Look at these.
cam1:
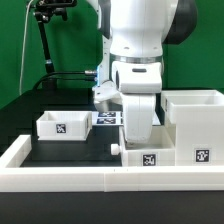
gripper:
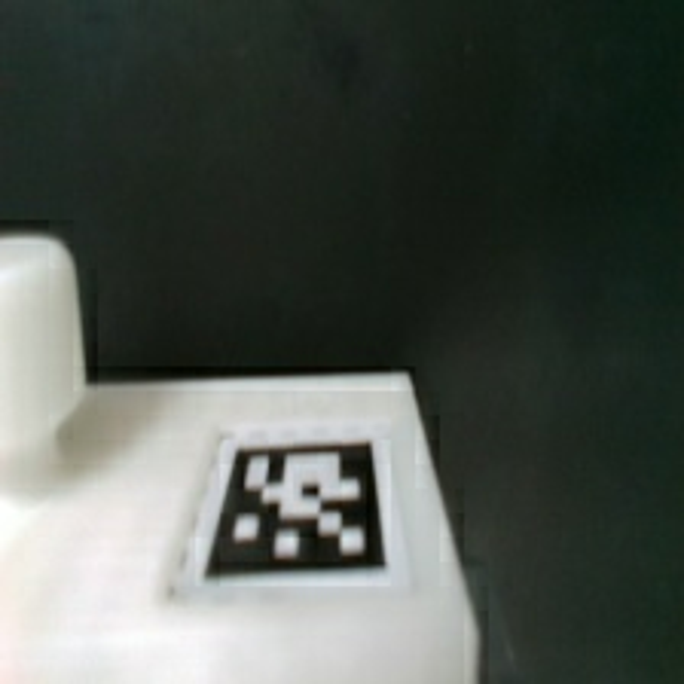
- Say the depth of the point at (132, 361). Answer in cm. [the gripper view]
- Somewhere near 9.4 centimetres.
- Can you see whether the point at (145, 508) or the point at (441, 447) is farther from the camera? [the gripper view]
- It would be the point at (441, 447).
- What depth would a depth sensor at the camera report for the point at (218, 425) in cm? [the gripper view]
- Around 7.4 centimetres.
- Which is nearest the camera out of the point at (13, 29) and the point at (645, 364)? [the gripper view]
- That's the point at (13, 29).
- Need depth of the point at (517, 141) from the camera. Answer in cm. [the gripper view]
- Around 9.4 centimetres.
